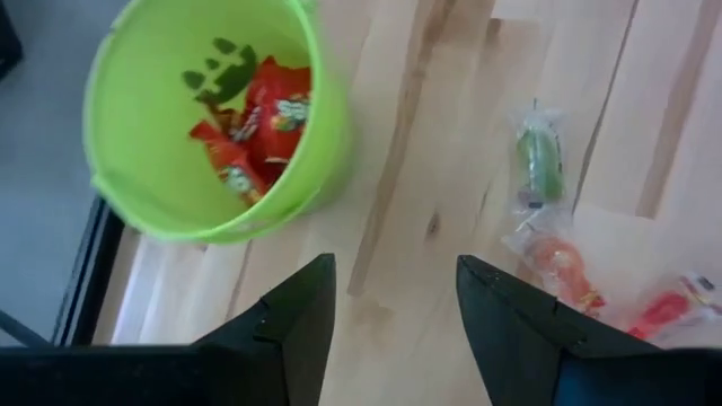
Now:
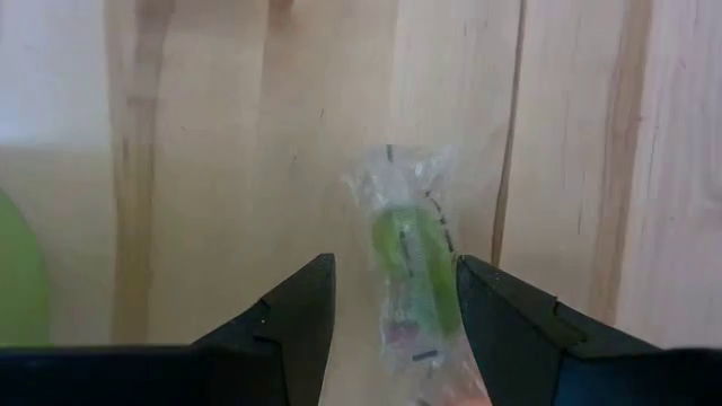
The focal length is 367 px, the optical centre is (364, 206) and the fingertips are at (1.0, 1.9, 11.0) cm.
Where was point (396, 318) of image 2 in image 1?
[521, 190]
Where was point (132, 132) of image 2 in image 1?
[411, 87]
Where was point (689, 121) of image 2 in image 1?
out of view
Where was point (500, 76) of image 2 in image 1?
[604, 72]
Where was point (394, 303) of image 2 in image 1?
[522, 179]
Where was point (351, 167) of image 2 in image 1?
[513, 110]
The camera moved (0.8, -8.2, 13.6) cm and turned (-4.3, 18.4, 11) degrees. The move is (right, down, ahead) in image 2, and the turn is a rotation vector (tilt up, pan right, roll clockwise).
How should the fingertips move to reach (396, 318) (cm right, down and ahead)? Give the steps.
Match in image 1: (521, 190)
Lens distortion: small
Without the rotation = (521, 190) rotated by (4.3, -18.4, -11) degrees = (388, 148)
Shift in y = 148 - 318 = -170 px
Pixels from centre = 148 - 206 = -58 px
Depth = (focal length * move down - pixels from centre * move ahead) / shift = (367 * (-8.2) - (-58) * 13.6) / (-170) = (-3009.4 - (-788.8)) / (-170) = -2220.6 / (-170) = 13.1 cm
Right of the camera = (x - centre x) * depth / focal length = (396 - 364) * 13.1 / 367 = 1.1 cm
Down from the camera = (y - centre y) * depth / focal length = (318 - 206) * 13.1 / 367 = 4.0 cm
Offset = (right, down, depth) - fingertips = (1.1, 4.0, 13.1) - (1.0, 1.9, 11.0) = (0.1, 2.1, 2.1) cm
Between the fingers? no
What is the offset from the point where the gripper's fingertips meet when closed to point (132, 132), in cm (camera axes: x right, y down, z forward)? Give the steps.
Match in image 1: (411, 87)
Lens distortion: small
Without the rotation = (411, 87) rotated by (4.3, -18.4, -11) degrees = (264, 57)
Shift in x = 264 - 132 = 132 px
Pixels from centre = 264 - 364 = -100 px
Depth = (focal length * move right - pixels from centre * move ahead) / shift = (367 * 0.8 - (-100) * 13.6) / 132 = (293.6 - (-1360)) / 132 = 1653.6 / 132 = 12.5 cm
Right of the camera = (x - centre x) * depth / focal length = (132 - 364) * 12.5 / 367 = -7.9 cm
Down from the camera = (y - centre y) * depth / focal length = (132 - 206) * 12.5 / 367 = -2.5 cm
Offset = (right, down, depth) - fingertips = (-7.9, -2.5, 12.5) - (1.0, 1.9, 11.0) = (-8.9, -4.4, 1.5) cm
Between the fingers? no
